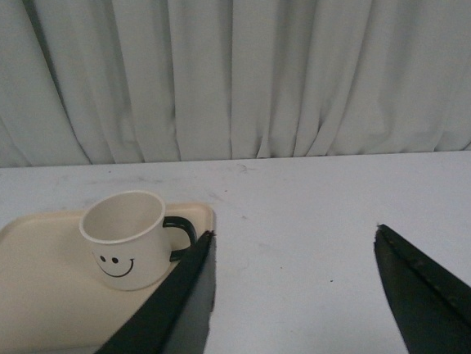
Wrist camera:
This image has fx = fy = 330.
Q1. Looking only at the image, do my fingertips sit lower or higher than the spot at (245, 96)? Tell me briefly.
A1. In the image, the fingertips appear lower than the spot at (245, 96).

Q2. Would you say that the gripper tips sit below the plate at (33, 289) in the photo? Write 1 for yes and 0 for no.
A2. 0.

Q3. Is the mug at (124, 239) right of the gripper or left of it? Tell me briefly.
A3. Hmm, left.

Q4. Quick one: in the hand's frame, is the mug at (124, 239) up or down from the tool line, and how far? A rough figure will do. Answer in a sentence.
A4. The gripper should go 7 inches down.

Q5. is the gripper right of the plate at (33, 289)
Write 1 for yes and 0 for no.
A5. 1

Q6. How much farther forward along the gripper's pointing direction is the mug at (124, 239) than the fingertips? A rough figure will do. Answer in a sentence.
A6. The mug at (124, 239) is 7 inches ahead.

